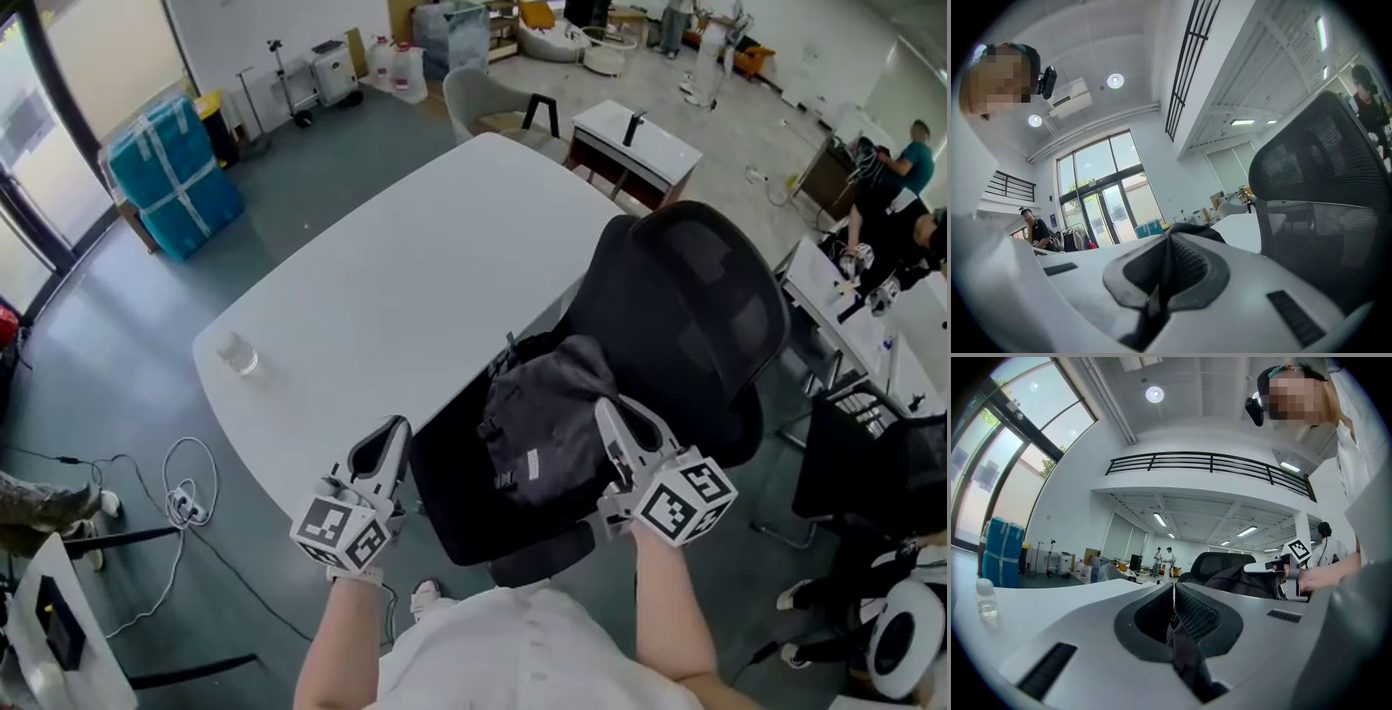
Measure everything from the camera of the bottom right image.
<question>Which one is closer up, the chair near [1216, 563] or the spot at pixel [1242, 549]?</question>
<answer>Pretty sure it's the chair near [1216, 563].</answer>
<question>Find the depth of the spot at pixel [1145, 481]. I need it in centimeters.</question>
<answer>About 204 centimeters from the camera.</answer>
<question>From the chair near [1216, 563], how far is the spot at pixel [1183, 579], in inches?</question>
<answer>I get 9 inches.</answer>
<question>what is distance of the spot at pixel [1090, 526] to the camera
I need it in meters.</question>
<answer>It's 2.59 meters away.</answer>
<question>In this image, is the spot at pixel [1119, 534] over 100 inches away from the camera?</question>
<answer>yes</answer>
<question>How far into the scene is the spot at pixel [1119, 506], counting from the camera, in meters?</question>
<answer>Somewhere near 3.64 meters.</answer>
